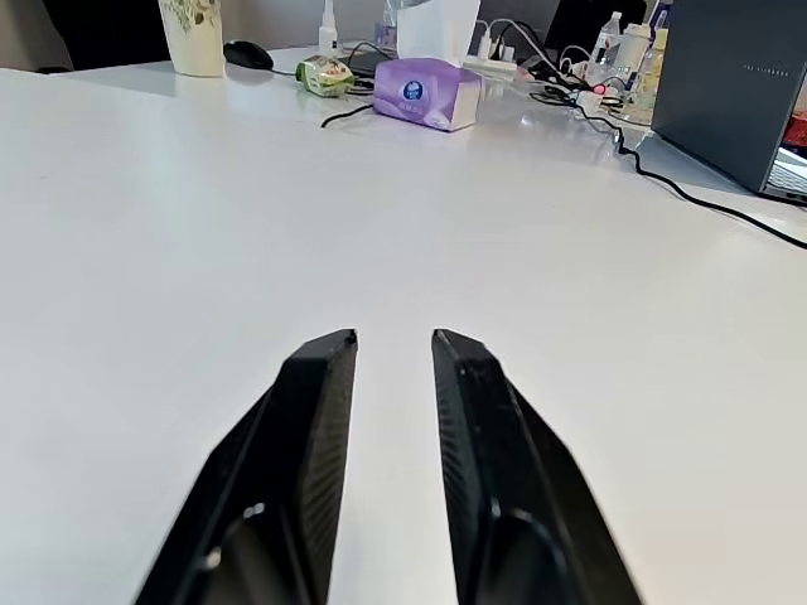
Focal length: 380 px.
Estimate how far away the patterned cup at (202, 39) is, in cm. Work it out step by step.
Physical span ≈ 7.1 cm
Edges: (167, 39), (222, 39)
Span in the image = 222 − 167 = 55 px
Depth = focal length × physical span / span in the image = 380 × 7.1 / 55 = 49.1 cm
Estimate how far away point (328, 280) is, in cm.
20.3
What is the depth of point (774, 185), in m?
0.43
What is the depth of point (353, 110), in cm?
51.3
